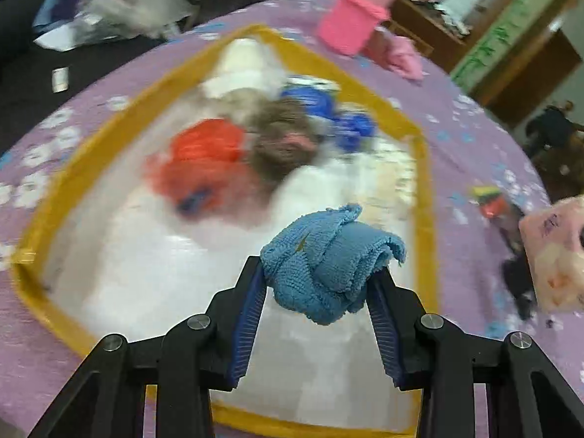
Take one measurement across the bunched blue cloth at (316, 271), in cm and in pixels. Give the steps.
Real size ~ 4.2 cm
Edges: (284, 308), (362, 222)
Size in the image = sqrt((362 - 284)**2 + (308 - 222)**2) = 116 px
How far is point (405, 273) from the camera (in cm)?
23.6
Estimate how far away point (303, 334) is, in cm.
16.9
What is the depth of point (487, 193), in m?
0.406
